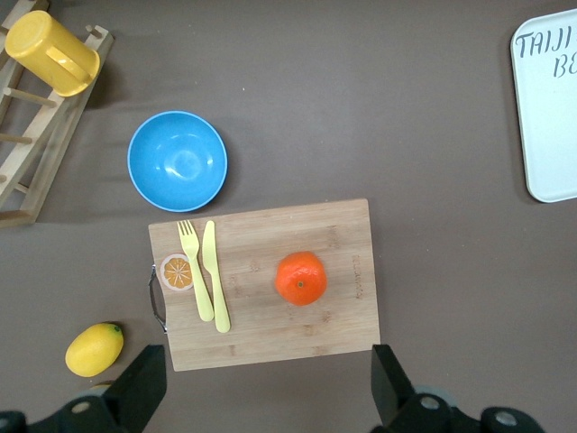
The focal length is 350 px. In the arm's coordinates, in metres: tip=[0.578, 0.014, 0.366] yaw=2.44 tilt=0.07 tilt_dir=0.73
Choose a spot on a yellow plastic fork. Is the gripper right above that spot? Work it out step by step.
Yellow plastic fork: at (189, 239)
Going straight down, the gripper lands at: (286, 224)
Offset right in the image ~ -0.143 m
Offset up in the image ~ -0.018 m
Image right, in the arm's axes = (cos(yaw), sin(yaw)) = (cos(2.44), sin(2.44)) = (-0.764, 0.645)
Image up, in the arm's axes = (-sin(yaw), cos(yaw)) = (-0.645, -0.764)
Move = offset right * image right + offset up * image up = -0.143 * (-0.764, 0.645) + (-0.018) * (-0.645, -0.764) = (0.121, -0.078) m
New position = tip + move = (0.578, 0.014) + (0.121, -0.078) = (0.699, -0.064) m
Distance to move = sqrt(0.121**2 + (-0.078)**2) = 0.144 m
Lined up (within 0.02 m)? 0.144 >= 0.02, so no
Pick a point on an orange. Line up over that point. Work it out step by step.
Orange: at (301, 277)
Going straight down, the gripper lands at: (286, 224)
Offset right in the image ~ 0.020 m
Offset up in the image ~ -0.062 m
Image right, in the arm's axes = (cos(yaw), sin(yaw)) = (cos(2.44), sin(2.44)) = (-0.764, 0.645)
Image up, in the arm's axes = (-sin(yaw), cos(yaw)) = (-0.645, -0.764)
Move = offset right * image right + offset up * image up = 0.020 * (-0.764, 0.645) + (-0.062) * (-0.645, -0.764) = (0.025, 0.060) m
New position = tip + move = (0.578, 0.014) + (0.025, 0.060) = (0.603, 0.074) m
Distance to move = sqrt(0.025**2 + 0.060**2) = 0.065 m
Already lined up (within 0.02 m)? 0.065 >= 0.02, so no
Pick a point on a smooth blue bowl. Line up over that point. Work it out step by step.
Smooth blue bowl: at (177, 152)
Going straight down, the gripper lands at: (286, 224)
Offset right in the image ~ -0.156 m
Offset up in the image ~ 0.108 m
Image right, in the arm's axes = (cos(yaw), sin(yaw)) = (cos(2.44), sin(2.44)) = (-0.764, 0.645)
Image up, in the arm's axes = (-sin(yaw), cos(yaw)) = (-0.645, -0.764)
Move = offset right * image right + offset up * image up = -0.156 * (-0.764, 0.645) + 0.108 * (-0.645, -0.764) = (0.050, -0.183) m
New position = tip + move = (0.578, 0.014) + (0.050, -0.183) = (0.628, -0.169) m
Distance to move = sqrt(0.050**2 + (-0.183)**2) = 0.190 m
Already lined up (within 0.02 m)? 0.190 >= 0.02, so no
